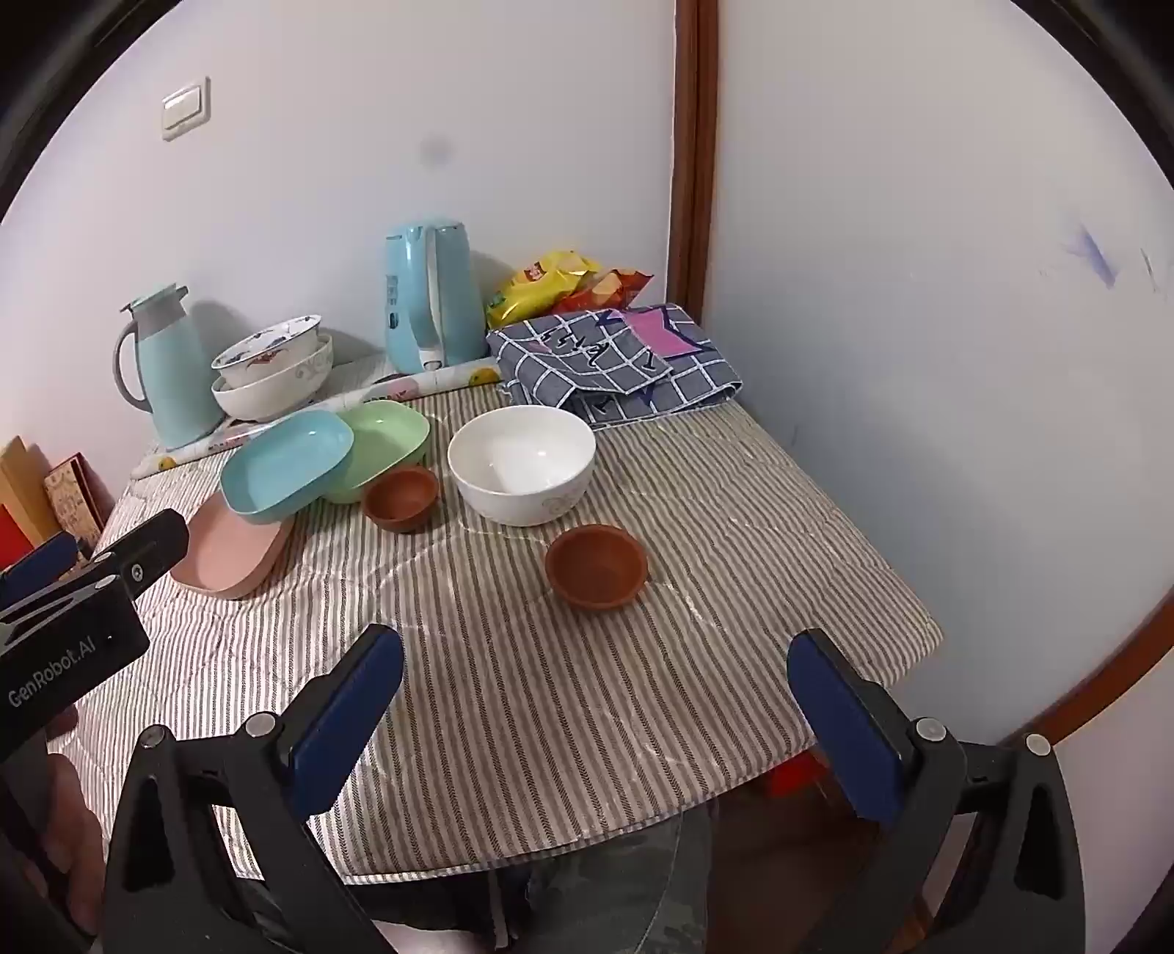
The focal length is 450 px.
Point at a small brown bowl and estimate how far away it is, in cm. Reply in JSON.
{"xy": [596, 564], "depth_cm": 33.5}
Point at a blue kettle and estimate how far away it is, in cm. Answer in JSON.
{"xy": [434, 303], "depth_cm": 49.4}
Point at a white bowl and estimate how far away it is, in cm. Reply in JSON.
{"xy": [523, 461], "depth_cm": 40.8}
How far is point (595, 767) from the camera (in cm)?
23.5
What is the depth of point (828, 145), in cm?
36.5
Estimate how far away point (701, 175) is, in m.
0.593
